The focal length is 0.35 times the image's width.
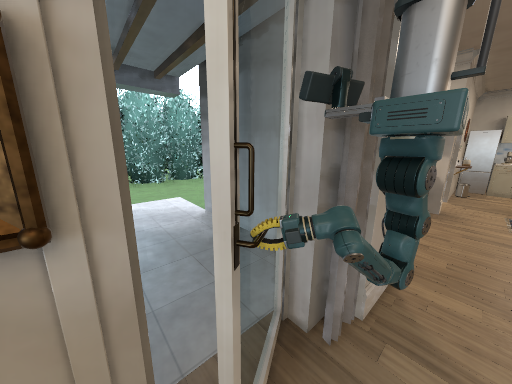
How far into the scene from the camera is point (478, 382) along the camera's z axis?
1.122 meters

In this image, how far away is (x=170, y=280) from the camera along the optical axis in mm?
1948

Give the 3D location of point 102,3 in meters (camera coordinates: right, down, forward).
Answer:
(-0.439, -0.539, 0.565)

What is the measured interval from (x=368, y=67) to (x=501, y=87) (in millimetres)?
7892

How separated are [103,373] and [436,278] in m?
2.737

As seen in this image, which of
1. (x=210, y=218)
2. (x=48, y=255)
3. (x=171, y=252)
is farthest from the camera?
(x=210, y=218)

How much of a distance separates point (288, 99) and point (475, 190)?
25.917 ft

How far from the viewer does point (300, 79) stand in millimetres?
1172

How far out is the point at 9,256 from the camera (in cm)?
41.0

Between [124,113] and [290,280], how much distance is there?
744.1 cm

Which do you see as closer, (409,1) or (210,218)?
(409,1)

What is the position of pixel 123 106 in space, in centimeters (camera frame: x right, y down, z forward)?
(-424.6, -274.0, 633.5)

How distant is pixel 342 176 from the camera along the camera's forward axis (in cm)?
108.9

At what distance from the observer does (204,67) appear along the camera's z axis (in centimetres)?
344.9

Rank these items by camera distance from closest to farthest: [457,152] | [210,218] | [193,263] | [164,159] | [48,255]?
1. [48,255]
2. [193,263]
3. [210,218]
4. [457,152]
5. [164,159]

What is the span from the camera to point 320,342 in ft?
4.406

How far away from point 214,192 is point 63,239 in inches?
14.13

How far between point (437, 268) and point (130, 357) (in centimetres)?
290.1

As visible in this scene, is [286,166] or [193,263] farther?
[193,263]

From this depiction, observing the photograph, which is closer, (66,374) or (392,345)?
(66,374)

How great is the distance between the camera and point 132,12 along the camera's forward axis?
2134 millimetres

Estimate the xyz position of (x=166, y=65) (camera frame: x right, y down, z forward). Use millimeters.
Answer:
(-1540, -2177, 3402)

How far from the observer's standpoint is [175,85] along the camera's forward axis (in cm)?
423.0
